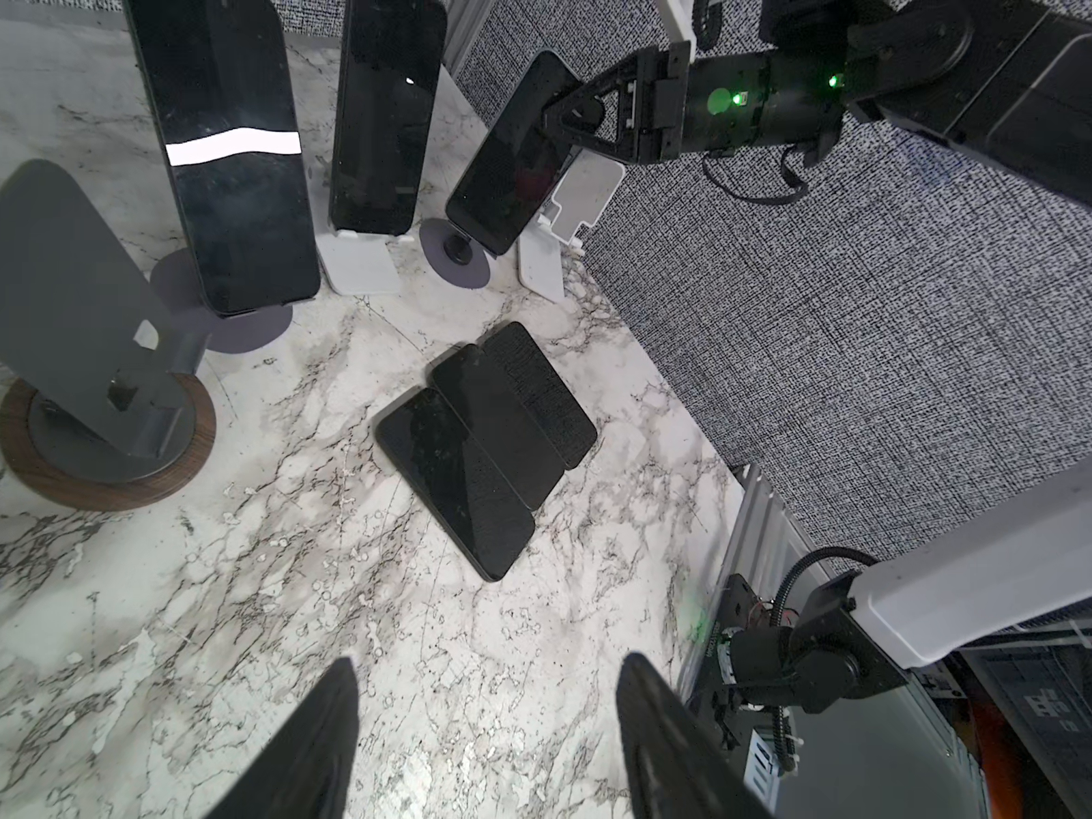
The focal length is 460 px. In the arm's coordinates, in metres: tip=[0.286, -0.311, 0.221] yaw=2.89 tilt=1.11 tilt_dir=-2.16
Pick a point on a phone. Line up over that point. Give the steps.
Phone: at (392, 46)
Where the gripper would land: (265, 706)
Gap right in the picture ≈ -0.031 m, after correcting for the viewing angle (in raw pixels, the point is right of the landing spot)
Gap up in the picture ≈ 0.346 m
Picture right, in the arm's axes = (cos(yaw), sin(yaw)) = (cos(2.89), sin(2.89)) = (-0.969, 0.249)
Picture up, in the arm's axes = (-sin(yaw), cos(yaw)) = (-0.249, -0.969)
Move = gap right × picture right + gap up × picture up = -0.031 × (-0.969, 0.249) + 0.346 × (-0.249, -0.969) = (-0.056, -0.343) m
New position = tip + move = (0.286, -0.311) + (-0.056, -0.343) = (0.230, -0.654) m
Length of the move = √((-0.056)² + (-0.343)²) = 0.348 m
Already lined up (within 0.02 m)? 0.348 ≥ 0.02, so no
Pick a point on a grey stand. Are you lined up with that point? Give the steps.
Grey stand: at (237, 334)
Where the gripper would land: (265, 706)
Gap right in the picture ≈ -0.066 m
Gap up in the picture ≈ 0.208 m
Picture right, in the arm's axes = (cos(yaw), sin(yaw)) = (cos(2.89), sin(2.89)) = (-0.969, 0.249)
Picture up, in the arm's axes = (-sin(yaw), cos(yaw)) = (-0.249, -0.969)
Move = gap right × picture right + gap up × picture up = -0.066 × (-0.969, 0.249) + 0.208 × (-0.249, -0.969) = (0.012, -0.218) m
New position = tip + move = (0.286, -0.311) + (0.012, -0.218) = (0.298, -0.529) m
Length of the move = √(0.012² + (-0.218)²) = 0.218 m
Lined up (within 0.02 m)? 0.218 ≥ 0.02, so no
